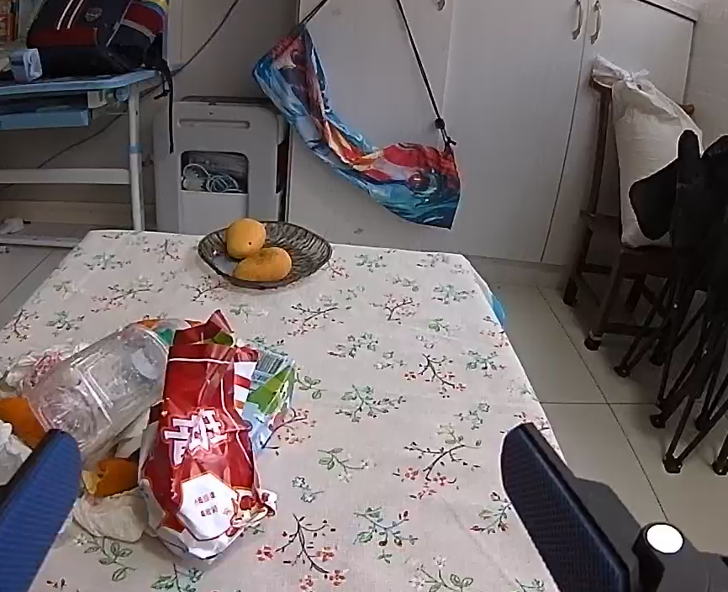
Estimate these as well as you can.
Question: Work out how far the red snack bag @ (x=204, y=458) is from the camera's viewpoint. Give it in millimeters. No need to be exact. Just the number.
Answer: 262

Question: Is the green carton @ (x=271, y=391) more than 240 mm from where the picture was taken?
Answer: Yes

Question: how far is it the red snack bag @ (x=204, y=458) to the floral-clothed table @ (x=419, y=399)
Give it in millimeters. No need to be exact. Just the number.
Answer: 204

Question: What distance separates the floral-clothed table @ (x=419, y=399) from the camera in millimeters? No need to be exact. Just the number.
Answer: 419

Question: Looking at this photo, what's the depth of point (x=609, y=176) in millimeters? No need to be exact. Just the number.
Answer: 1382

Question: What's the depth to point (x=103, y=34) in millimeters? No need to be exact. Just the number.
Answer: 977

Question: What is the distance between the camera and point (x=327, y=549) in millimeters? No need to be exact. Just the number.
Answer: 280

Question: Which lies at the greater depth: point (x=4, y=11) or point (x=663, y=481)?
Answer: point (x=4, y=11)

